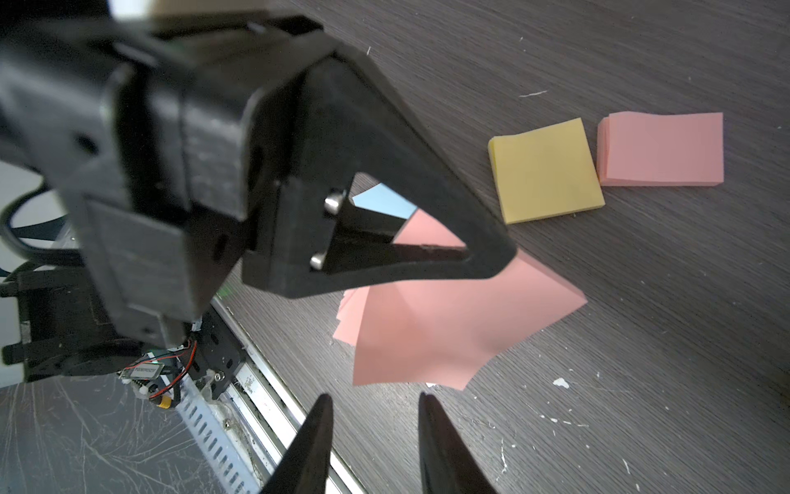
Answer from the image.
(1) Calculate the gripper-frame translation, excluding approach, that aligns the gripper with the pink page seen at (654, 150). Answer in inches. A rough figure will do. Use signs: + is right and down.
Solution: 8, -2
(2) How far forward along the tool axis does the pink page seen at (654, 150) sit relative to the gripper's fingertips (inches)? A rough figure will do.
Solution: 6
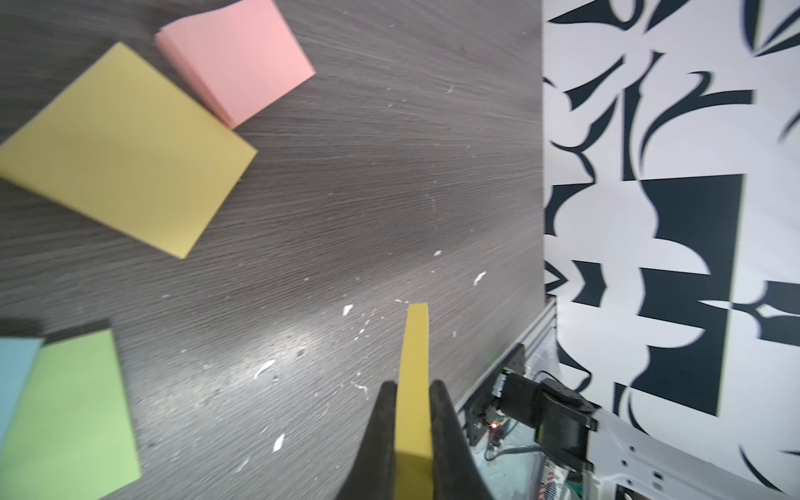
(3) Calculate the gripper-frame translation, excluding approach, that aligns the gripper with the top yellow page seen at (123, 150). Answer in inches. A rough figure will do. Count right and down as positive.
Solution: -6, -2
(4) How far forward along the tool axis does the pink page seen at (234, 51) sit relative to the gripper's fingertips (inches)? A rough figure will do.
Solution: 5
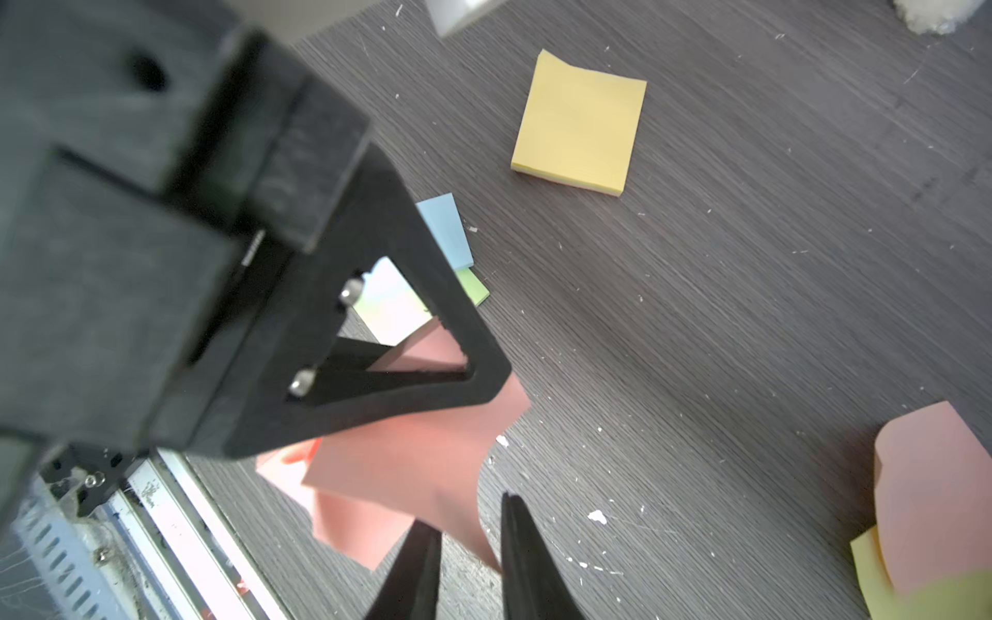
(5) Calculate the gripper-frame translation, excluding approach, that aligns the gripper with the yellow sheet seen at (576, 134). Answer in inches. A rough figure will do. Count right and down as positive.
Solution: 3, -3
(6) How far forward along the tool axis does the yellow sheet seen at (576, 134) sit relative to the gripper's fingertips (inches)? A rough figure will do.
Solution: 8
